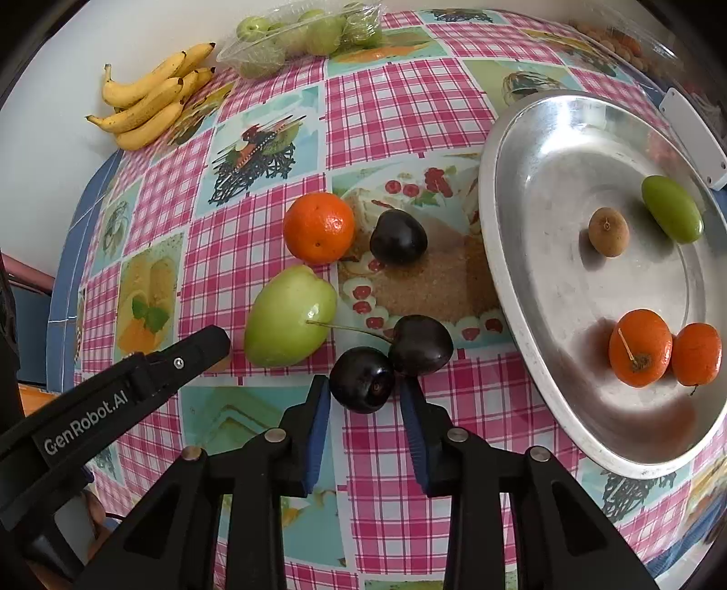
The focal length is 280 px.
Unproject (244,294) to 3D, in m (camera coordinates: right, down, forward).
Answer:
(-0.073, -0.011, 0.163)

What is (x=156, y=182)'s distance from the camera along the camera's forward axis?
0.229 m

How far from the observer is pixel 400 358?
11.3 centimetres

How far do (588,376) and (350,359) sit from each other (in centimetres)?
12.1

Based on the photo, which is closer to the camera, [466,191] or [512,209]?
[512,209]

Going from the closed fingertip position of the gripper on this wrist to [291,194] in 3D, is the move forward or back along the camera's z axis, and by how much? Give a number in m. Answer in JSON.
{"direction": "forward", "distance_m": 0.039}

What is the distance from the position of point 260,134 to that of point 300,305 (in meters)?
0.181

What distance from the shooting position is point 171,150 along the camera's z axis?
236 mm

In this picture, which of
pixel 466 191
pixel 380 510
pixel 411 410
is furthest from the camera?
pixel 466 191

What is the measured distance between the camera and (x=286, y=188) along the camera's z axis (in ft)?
0.559

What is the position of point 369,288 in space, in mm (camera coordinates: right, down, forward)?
(4, -12, 144)

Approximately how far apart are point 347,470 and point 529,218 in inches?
6.49

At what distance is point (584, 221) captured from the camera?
0.389 ft

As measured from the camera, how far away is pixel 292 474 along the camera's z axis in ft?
0.214

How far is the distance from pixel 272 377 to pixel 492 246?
128mm

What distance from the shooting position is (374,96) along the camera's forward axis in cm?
17.1

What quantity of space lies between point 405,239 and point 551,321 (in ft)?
0.274

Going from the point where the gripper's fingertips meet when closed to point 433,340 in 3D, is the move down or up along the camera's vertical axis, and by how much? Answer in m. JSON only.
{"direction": "up", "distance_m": 0.025}

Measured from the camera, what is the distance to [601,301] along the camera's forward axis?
10.9 centimetres

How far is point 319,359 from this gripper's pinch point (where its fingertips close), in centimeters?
3.0

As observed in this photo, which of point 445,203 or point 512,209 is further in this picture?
point 445,203

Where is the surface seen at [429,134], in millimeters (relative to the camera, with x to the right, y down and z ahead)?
(45, -118, 154)

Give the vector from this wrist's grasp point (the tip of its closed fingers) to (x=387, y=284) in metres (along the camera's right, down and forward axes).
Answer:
(0.012, -0.051, 0.013)

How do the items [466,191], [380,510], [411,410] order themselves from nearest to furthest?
[411,410] → [380,510] → [466,191]

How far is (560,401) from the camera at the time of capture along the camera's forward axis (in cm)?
8.1

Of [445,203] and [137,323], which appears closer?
[445,203]

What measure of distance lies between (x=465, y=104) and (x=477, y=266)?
0.132m
